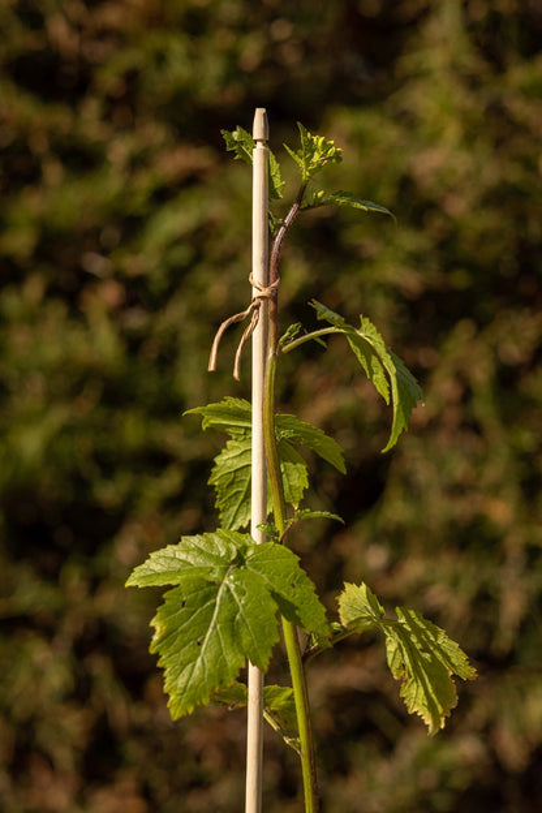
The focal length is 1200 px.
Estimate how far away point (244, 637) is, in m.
0.78
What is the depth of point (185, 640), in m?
0.78
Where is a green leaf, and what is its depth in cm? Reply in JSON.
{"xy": [222, 610], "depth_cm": 78.8}
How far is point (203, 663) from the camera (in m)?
0.77
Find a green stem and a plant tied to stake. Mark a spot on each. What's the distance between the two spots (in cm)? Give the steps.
Green stem: pixel (287, 626), depth ~ 83.8 cm
Plant tied to stake: pixel (272, 577), depth ~ 80.2 cm
Gap across the image ~ 4.0 cm
Depth gap = 83.8 - 80.2 = 3.6 cm
Distance = sqrt(gap across the image**2 + depth gap**2) = sqrt(4.0**2 + 3.6**2) = 5.4 cm
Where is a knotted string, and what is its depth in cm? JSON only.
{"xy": [248, 328], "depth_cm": 87.9}
